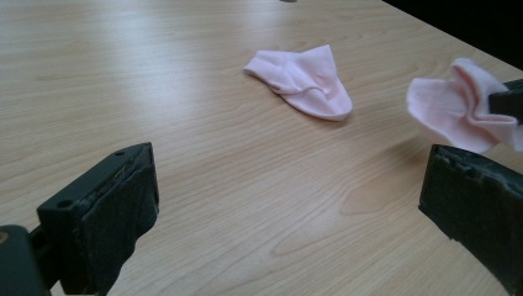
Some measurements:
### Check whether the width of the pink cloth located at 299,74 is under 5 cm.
nope

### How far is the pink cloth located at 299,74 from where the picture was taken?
Close to 270 mm.

